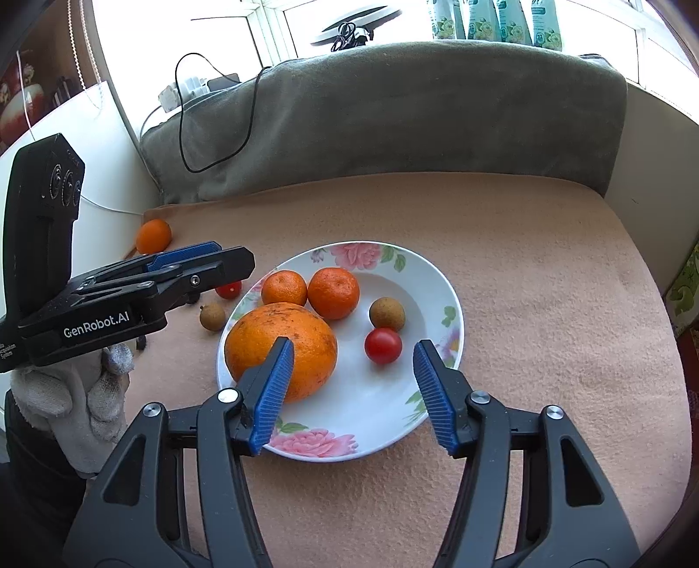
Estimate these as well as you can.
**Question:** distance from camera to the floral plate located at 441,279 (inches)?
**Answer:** Close to 7.3 in.

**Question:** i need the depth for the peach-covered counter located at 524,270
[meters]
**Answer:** The peach-covered counter located at 524,270 sits about 0.208 m away.

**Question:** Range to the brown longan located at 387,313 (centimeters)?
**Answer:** The brown longan located at 387,313 sits about 18.6 cm away.

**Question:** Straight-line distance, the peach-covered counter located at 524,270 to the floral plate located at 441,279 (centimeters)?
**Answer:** Straight line: 9.6 cm.

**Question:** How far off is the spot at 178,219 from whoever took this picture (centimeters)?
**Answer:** 46.6 cm.

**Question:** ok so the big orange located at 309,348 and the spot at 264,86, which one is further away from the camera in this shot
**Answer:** The spot at 264,86 lies farther out.

